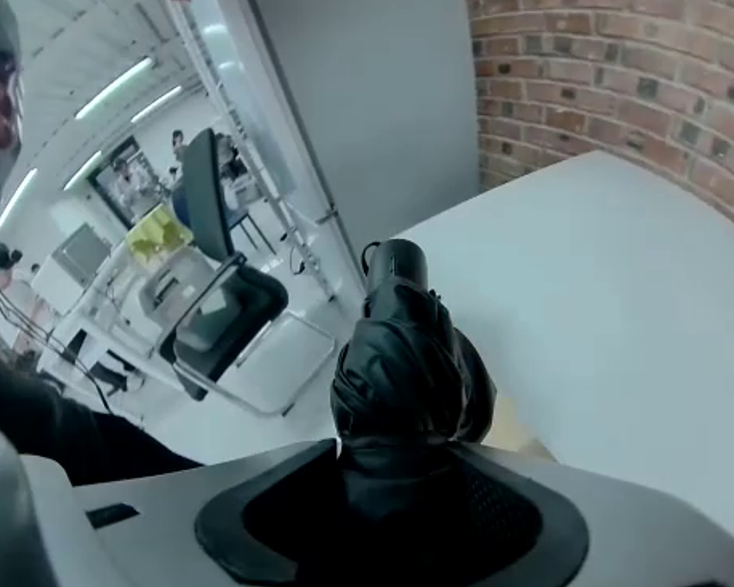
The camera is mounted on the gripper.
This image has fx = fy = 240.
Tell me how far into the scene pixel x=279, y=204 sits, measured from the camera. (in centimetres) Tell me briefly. About 100.2 centimetres.
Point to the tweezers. I can't find the tweezers in this picture.
